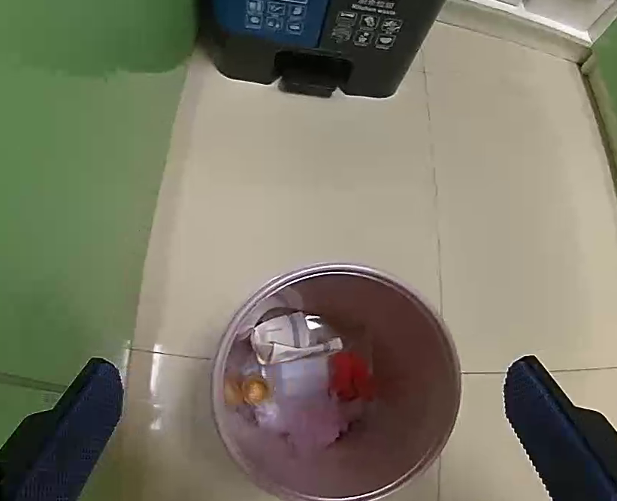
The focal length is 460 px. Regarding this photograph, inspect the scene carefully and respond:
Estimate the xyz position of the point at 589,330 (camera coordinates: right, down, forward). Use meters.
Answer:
(0.521, 0.153, 0.739)

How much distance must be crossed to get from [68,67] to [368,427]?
468 mm

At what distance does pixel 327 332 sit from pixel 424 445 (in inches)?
7.80

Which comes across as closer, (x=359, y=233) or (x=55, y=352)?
(x=55, y=352)

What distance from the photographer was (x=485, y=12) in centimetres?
91.1

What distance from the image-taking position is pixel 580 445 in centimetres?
7.2

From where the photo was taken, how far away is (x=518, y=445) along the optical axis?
651 millimetres

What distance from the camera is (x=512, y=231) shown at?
0.782 m

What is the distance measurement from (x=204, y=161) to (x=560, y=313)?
67.6cm

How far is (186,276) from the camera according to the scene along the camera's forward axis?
66.9cm

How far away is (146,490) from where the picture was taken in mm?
555

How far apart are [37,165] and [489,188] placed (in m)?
0.751

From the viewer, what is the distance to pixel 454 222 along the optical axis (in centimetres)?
76.9

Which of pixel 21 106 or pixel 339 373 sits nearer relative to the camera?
pixel 21 106

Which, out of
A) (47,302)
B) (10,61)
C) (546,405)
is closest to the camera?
(546,405)

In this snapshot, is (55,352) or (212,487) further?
(212,487)

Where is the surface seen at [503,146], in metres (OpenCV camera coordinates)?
(0.387, -0.206, 0.847)

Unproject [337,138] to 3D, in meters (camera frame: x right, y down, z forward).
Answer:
(0.051, -0.195, 0.793)

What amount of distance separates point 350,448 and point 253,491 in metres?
0.193

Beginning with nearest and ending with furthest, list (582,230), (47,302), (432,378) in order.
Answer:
(47,302) < (432,378) < (582,230)

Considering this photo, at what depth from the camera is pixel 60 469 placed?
0.074m

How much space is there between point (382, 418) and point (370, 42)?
0.567m

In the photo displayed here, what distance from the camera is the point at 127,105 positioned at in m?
0.447
